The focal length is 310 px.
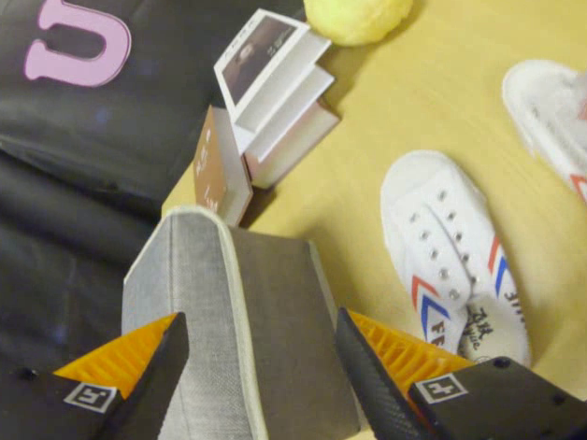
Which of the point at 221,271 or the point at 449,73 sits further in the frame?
the point at 449,73

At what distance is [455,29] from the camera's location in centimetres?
25.8

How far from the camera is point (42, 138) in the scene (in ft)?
2.194

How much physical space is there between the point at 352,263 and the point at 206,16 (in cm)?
68.9

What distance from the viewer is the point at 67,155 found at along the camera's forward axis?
74.7 centimetres

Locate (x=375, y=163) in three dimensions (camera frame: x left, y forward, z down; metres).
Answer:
(-0.089, 0.316, -0.067)

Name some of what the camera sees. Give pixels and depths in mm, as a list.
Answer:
- grey fabric storage box lid [256,290]: 245 mm
- yellow wooden table [452,75]: 260 mm
- yellow fluffy ball [357,2]: 270 mm
- brown book [219,173]: 425 mm

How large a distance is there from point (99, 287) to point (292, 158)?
2.232 ft

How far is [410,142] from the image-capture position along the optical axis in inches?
11.29

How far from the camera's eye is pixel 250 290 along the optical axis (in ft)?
0.787

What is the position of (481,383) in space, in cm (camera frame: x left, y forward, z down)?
(-5.9, 6.7, 5.8)

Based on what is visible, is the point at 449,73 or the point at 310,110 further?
the point at 310,110

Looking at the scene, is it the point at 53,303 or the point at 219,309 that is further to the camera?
the point at 53,303

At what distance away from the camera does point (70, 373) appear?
0.074 meters

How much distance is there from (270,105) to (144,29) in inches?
20.12

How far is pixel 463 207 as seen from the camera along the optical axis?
19.5cm

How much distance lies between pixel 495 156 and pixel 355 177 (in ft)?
0.517

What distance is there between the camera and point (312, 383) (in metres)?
0.213
